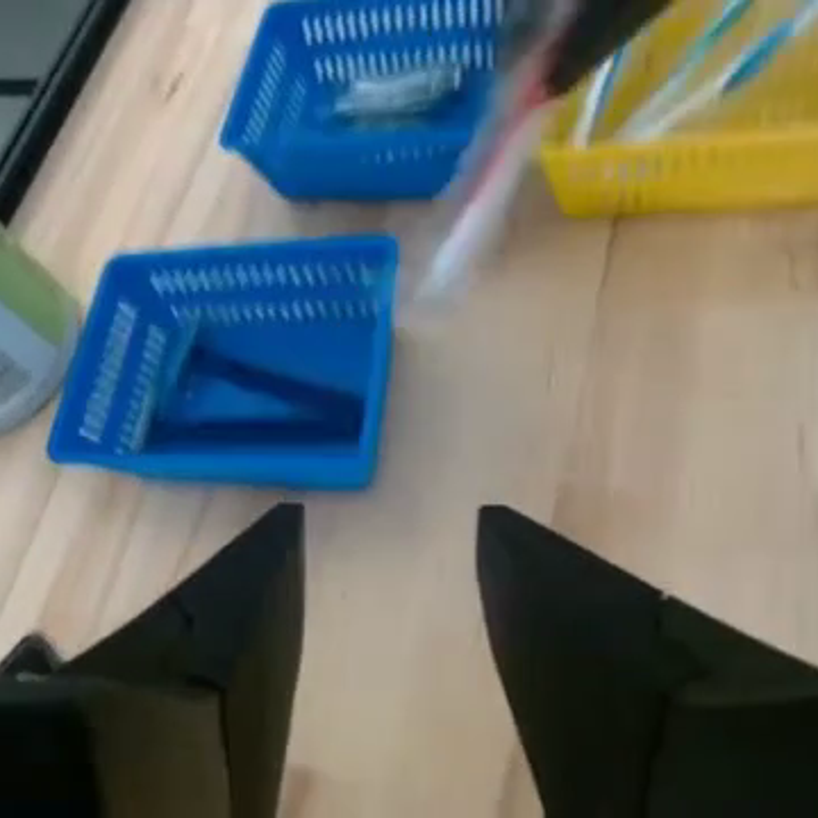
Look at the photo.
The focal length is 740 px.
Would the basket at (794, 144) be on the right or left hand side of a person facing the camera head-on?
left
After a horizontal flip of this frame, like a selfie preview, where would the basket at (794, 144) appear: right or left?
left
